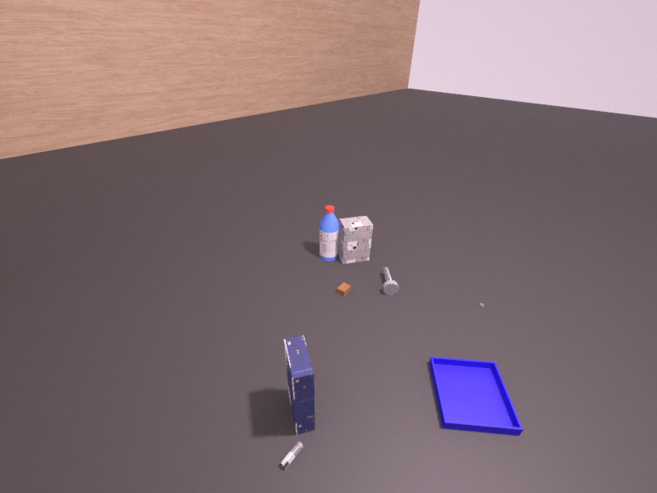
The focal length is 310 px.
I'd like the distance from the camera to the bottle at (328,235). A rough figure will do. 108 centimetres
How far away from the viewer does pixel (402,171) sit? A rough figure will do. 192 centimetres
What distance is pixel (236,235) from the camera at? A rough figure will do. 128 centimetres
I need to know: is the battery at (291,455) over 30 centimetres from the camera? Yes
Would the bolt at (389,285) be more than 170 centimetres from the camera in this shot? No
